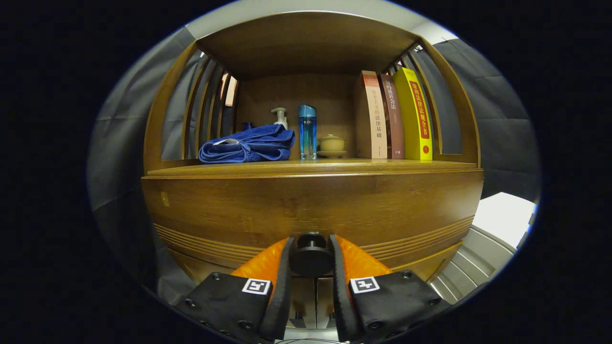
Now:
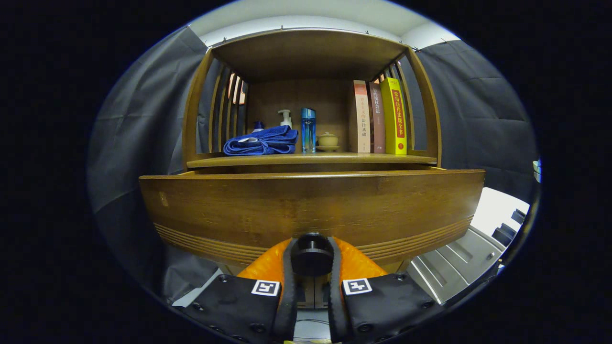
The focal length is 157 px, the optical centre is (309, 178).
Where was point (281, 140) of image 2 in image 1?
[270, 141]
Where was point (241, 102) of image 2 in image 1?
[228, 101]
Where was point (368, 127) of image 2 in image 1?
[384, 126]
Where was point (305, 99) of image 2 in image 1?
[304, 96]
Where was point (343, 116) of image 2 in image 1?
[350, 115]
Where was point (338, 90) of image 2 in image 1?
[342, 85]
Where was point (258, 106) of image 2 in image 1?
[249, 106]
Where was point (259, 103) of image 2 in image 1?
[251, 103]
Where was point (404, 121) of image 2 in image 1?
[428, 118]
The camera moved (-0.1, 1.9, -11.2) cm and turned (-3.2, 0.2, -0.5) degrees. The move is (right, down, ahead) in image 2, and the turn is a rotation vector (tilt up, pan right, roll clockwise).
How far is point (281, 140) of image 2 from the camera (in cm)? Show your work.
In image 1: (270, 141)
Lens distortion: too large to triangulate
Depth by eye ≈ 36.7 cm
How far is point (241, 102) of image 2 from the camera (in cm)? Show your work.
In image 1: (228, 101)
Lens distortion: too large to triangulate
Depth by eye ≈ 51.3 cm
